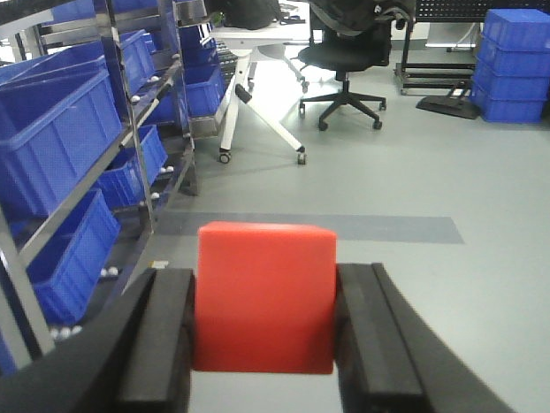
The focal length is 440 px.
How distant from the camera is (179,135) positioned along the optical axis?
2046mm

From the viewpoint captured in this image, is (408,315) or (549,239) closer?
(408,315)

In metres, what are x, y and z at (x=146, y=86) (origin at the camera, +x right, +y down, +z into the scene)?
(-0.474, -0.444, 1.582)

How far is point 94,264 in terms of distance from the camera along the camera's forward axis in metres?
1.28

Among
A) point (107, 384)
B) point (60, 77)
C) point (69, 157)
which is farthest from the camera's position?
point (60, 77)

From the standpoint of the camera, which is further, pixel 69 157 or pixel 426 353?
pixel 69 157

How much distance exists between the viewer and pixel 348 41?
2.91 meters

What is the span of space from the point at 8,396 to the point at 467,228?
6.723 feet

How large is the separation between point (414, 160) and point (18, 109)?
6.371 ft

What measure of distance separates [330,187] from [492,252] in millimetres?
775

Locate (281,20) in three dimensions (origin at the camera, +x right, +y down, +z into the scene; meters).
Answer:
(0.034, -0.943, 2.180)

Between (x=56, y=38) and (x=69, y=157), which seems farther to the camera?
(x=56, y=38)

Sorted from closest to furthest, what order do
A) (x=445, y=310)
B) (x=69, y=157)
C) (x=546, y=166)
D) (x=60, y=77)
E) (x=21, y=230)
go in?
1. (x=21, y=230)
2. (x=69, y=157)
3. (x=60, y=77)
4. (x=445, y=310)
5. (x=546, y=166)

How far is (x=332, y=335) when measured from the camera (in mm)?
105

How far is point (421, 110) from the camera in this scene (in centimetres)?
307.2

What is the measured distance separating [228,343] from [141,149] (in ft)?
4.33

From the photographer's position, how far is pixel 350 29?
2.63 m

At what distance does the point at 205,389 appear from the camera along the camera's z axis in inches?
50.61

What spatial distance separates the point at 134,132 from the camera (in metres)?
1.27

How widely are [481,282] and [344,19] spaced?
5.825 feet

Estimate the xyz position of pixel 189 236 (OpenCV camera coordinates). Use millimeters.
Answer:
(-370, 130, 1890)

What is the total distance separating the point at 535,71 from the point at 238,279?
310.4 centimetres

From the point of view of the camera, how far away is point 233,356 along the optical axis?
0.346 feet
